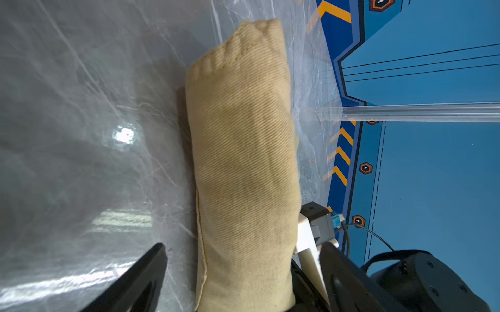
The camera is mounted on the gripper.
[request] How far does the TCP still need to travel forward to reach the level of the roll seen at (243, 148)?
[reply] Roughly 4.0 cm
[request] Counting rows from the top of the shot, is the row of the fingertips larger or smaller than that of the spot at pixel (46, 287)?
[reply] Smaller
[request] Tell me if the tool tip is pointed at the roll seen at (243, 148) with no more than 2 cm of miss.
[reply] No
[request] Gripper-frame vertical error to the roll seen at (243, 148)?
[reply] Up 4.0 cm
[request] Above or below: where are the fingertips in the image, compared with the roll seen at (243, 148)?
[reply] Below
